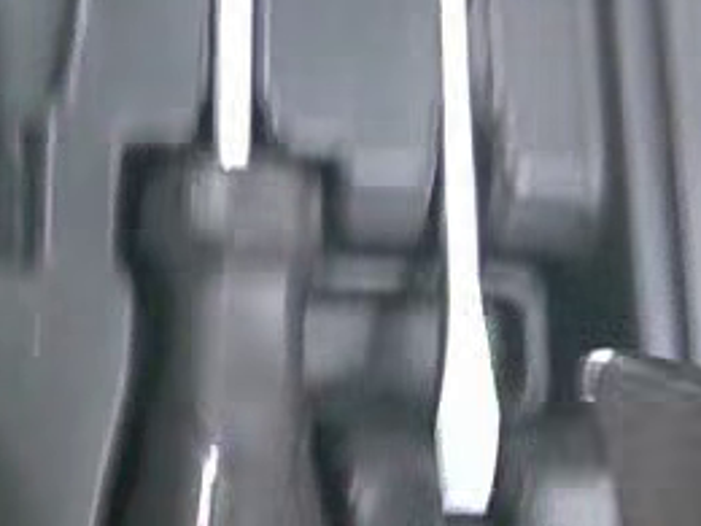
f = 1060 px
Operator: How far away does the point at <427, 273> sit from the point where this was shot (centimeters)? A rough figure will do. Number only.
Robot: 12
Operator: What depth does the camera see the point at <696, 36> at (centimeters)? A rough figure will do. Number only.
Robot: 13
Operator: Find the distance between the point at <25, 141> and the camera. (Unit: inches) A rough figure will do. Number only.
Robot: 5
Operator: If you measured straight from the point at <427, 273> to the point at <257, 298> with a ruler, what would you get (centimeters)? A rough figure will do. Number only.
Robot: 2
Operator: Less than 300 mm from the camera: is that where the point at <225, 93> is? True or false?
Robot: True.
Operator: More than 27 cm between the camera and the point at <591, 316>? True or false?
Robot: False.
